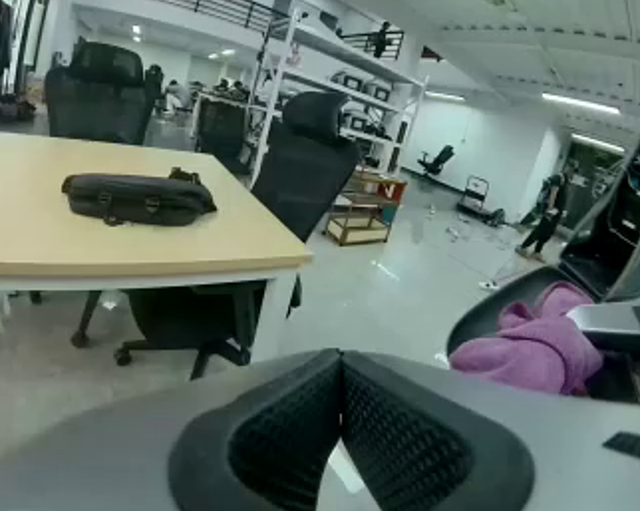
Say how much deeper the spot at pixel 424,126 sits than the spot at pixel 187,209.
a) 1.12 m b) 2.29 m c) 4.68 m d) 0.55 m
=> c)
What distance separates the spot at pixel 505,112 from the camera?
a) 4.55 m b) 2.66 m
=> a)
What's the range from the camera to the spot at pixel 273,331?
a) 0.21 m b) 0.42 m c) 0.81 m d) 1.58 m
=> c)
